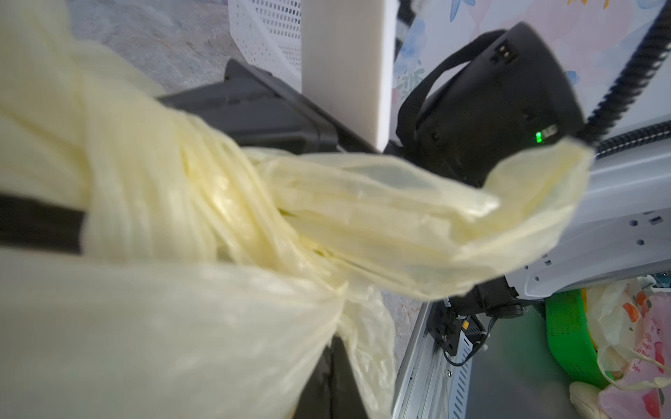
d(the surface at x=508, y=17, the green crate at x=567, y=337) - 70.4 cm
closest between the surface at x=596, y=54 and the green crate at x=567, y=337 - the surface at x=596, y=54
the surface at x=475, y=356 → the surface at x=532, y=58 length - 52.1 cm
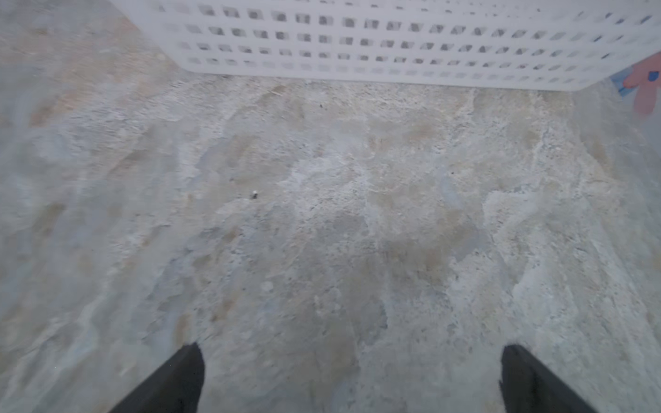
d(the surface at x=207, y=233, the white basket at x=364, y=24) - 12.8 cm
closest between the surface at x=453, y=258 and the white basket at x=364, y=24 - the white basket at x=364, y=24
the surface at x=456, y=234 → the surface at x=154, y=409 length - 15.4 cm
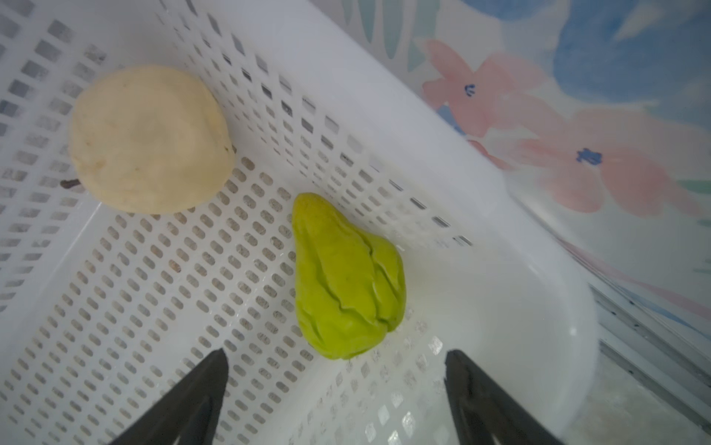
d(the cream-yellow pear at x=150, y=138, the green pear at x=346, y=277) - 11.3 cm
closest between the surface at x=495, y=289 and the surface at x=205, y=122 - the surface at x=495, y=289
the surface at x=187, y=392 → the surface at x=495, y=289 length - 11.3 cm
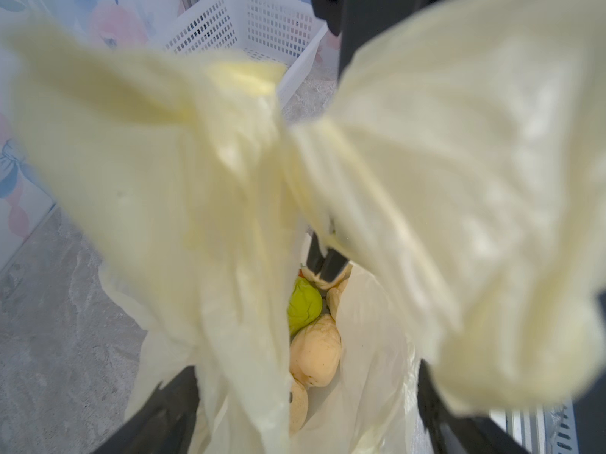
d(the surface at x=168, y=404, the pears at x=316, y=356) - 23.5 cm
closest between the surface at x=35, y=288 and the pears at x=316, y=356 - the pears at x=316, y=356
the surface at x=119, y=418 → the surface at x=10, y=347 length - 19.1 cm
